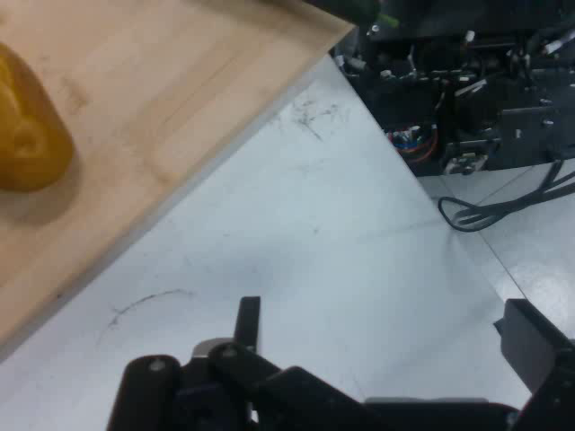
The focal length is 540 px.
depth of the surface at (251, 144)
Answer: 12.5 in
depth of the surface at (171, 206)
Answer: 12.4 in
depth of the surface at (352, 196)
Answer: 12.6 in
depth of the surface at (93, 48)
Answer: 12.9 in
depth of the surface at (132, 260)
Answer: 12.2 in
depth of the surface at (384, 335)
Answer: 12.2 in
